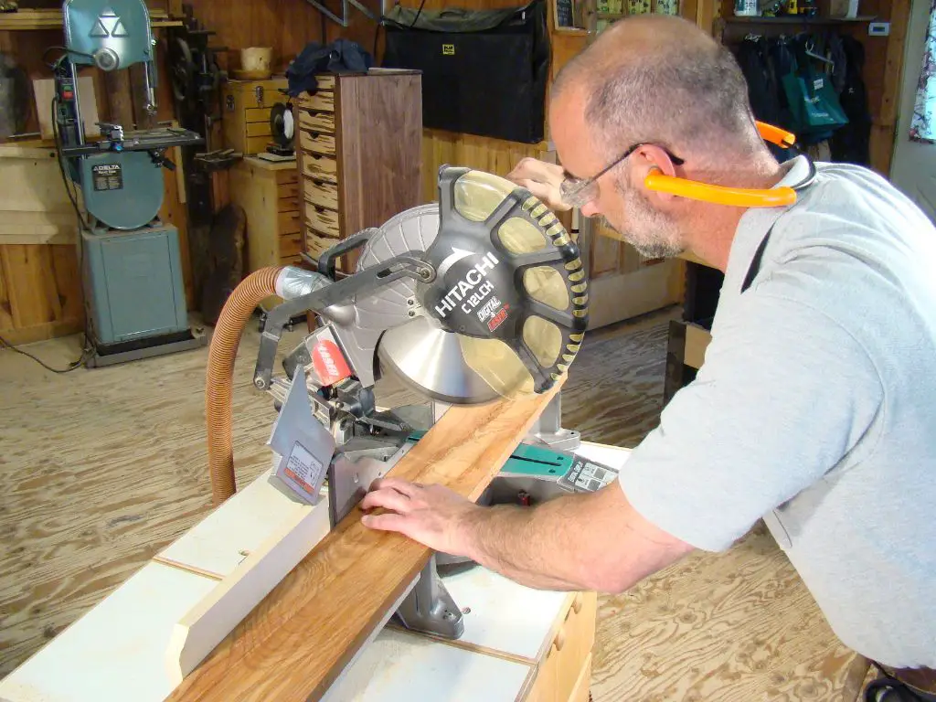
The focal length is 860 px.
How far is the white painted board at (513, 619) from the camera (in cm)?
140.3
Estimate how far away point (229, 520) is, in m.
1.56
